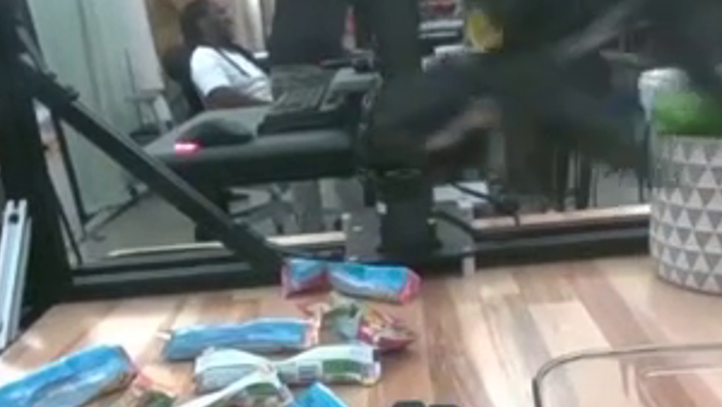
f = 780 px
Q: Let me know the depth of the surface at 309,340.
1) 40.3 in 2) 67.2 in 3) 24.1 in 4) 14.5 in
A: 3) 24.1 in
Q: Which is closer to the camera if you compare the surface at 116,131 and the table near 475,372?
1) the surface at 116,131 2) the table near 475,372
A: 2) the table near 475,372
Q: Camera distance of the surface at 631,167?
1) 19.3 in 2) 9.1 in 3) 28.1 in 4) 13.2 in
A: 4) 13.2 in
